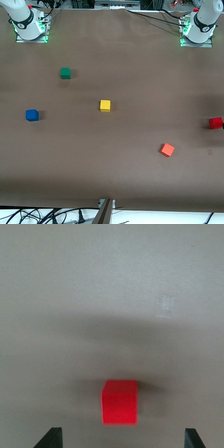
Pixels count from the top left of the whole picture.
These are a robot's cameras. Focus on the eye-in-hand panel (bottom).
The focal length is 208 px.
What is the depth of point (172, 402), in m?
0.34
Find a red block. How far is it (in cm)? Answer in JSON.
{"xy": [120, 402], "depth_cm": 28.3}
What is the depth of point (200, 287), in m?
0.29
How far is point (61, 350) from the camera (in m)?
0.32
